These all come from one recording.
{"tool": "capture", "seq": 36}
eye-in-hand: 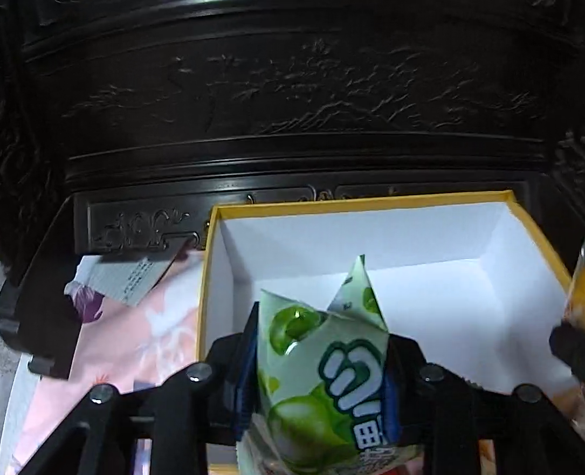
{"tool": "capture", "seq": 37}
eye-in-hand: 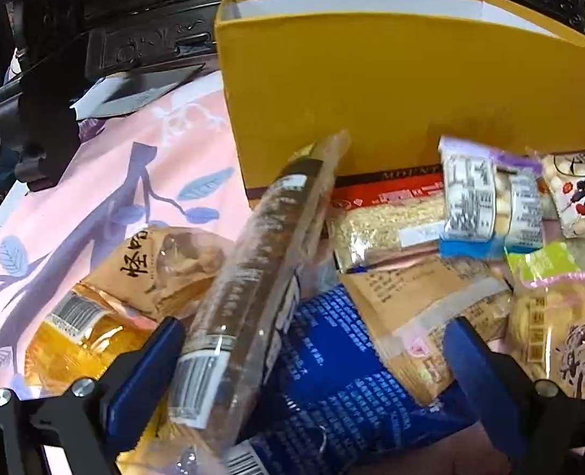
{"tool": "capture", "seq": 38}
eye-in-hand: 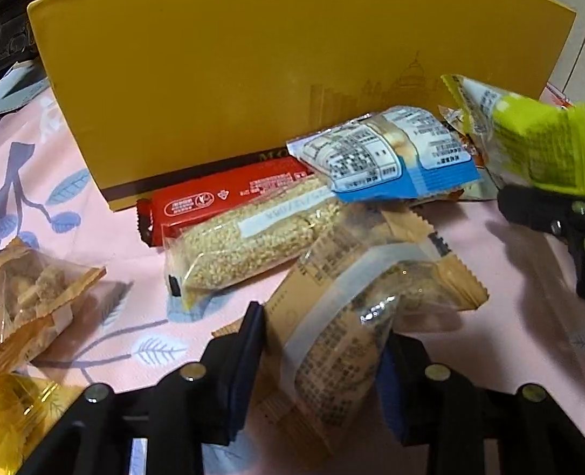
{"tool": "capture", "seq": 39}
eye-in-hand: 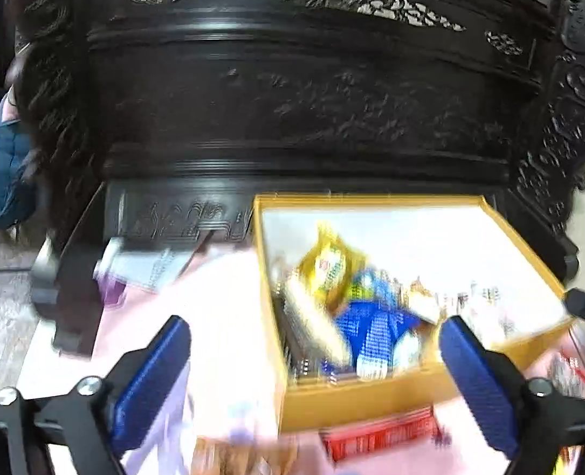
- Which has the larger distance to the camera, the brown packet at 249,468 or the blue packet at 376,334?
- The blue packet
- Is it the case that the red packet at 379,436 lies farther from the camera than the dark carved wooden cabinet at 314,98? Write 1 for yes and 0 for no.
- 0
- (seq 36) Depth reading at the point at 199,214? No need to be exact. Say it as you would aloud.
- Thirty-six centimetres
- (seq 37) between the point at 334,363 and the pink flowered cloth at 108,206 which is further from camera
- The pink flowered cloth at 108,206
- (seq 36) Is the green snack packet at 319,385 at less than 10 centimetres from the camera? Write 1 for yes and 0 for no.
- 1
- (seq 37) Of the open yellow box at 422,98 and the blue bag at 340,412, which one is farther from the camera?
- The open yellow box
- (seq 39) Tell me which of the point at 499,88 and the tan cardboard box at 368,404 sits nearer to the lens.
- The tan cardboard box at 368,404
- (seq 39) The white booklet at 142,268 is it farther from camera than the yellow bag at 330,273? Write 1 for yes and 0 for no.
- 1
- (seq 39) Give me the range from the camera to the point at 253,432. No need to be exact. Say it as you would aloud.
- Twenty-seven centimetres
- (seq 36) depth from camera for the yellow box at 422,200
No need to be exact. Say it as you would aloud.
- Thirty-one centimetres
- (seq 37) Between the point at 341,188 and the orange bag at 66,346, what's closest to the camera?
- The orange bag at 66,346
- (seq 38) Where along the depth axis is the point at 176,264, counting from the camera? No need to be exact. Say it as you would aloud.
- Thirteen centimetres
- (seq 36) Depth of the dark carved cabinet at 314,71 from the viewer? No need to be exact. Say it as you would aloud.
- Twenty-eight centimetres
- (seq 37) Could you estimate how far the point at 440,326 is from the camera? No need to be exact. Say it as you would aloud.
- Twelve centimetres
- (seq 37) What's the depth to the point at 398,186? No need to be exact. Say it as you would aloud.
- Twenty centimetres
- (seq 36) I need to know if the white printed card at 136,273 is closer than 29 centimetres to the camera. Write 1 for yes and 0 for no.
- 0
